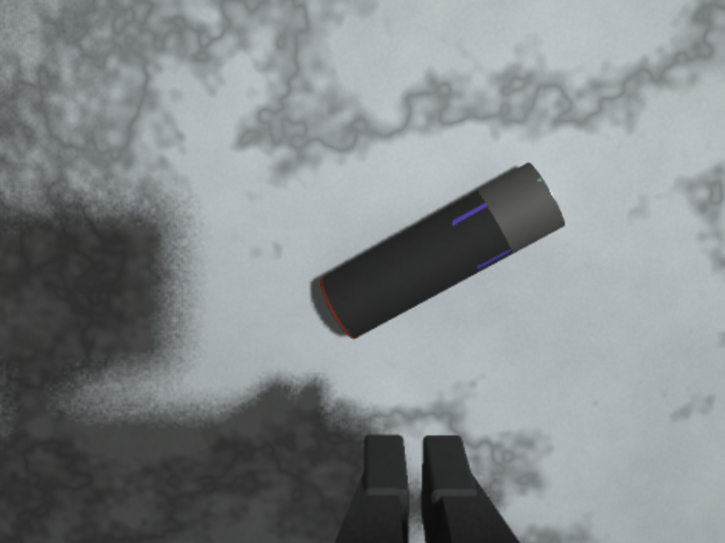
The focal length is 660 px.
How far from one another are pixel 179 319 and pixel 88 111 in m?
0.070

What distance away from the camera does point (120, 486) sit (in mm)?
232

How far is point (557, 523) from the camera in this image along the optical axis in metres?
0.227

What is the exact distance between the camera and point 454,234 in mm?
182

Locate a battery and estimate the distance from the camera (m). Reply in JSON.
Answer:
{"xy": [442, 251], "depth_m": 0.183}

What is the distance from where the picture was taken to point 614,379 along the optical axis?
21.2 cm

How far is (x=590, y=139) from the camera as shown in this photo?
19.2 cm

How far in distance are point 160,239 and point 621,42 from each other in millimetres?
150

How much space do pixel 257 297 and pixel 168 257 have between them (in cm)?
3.1

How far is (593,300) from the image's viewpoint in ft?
0.674

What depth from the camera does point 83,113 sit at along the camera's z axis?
198mm

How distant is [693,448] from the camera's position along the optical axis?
0.711 ft

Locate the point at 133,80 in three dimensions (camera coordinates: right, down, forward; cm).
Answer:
(-6.8, -5.7, 19.5)

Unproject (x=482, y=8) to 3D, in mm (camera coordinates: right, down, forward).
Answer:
(34, -75, 184)
